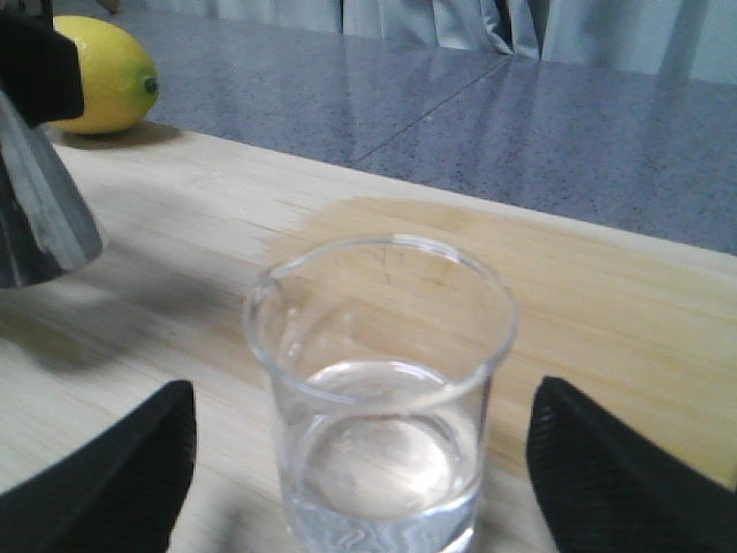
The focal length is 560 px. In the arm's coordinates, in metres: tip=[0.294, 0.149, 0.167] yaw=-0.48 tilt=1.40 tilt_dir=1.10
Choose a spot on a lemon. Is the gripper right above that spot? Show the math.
Lemon: at (119, 69)
Going straight down, the gripper lands at: (376, 417)
Gap right in the image ≈ -0.129 m
Gap up in the image ≈ 0.228 m
Image right, in the arm's axes = (cos(yaw), sin(yaw)) = (cos(-0.48), sin(-0.48)) = (0.887, -0.462)
Image up, in the arm's axes = (-sin(yaw), cos(yaw)) = (0.462, 0.887)
Move = gap right × image right + gap up × image up = -0.129 × (0.887, -0.462) + 0.228 × (0.462, 0.887) = (-0.009, 0.262) m
Goal = tip + move = (0.294, 0.149) + (-0.009, 0.262) = (0.285, 0.411) m
Length of the move = √((-0.009)² + 0.262²) = 0.262 m
Lined up (within 0.02 m)? 0.262 ≥ 0.02, so no
